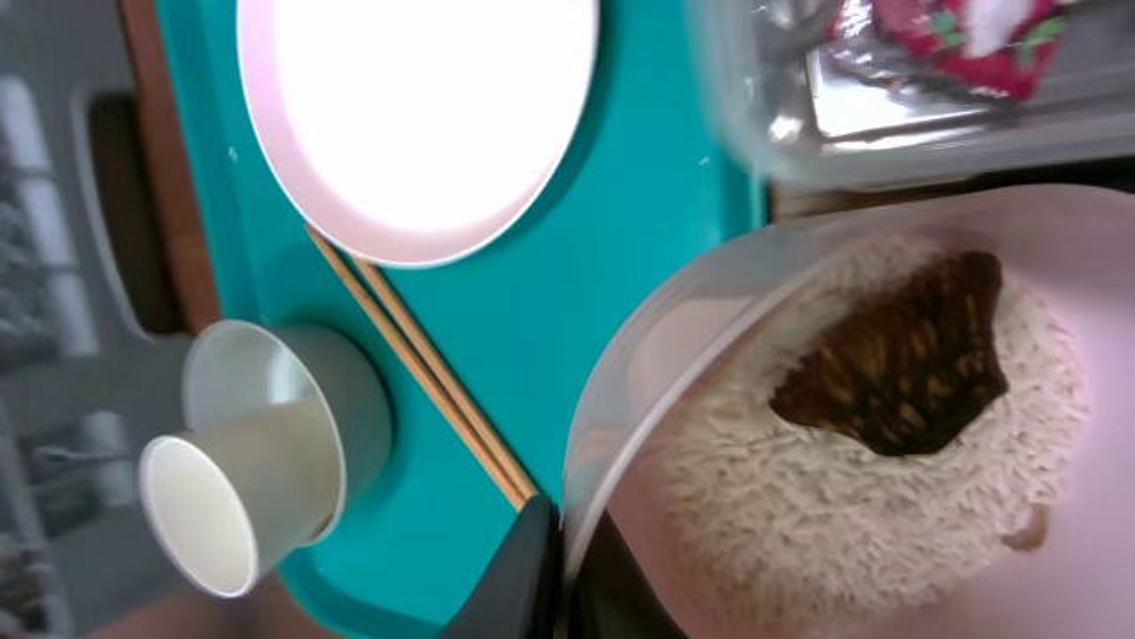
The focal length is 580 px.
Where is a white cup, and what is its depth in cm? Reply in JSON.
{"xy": [242, 487], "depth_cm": 23.6}
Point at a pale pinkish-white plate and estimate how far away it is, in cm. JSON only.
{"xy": [415, 98], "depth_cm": 25.7}
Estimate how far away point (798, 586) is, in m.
0.132
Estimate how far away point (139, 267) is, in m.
0.360
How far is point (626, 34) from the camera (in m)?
0.214
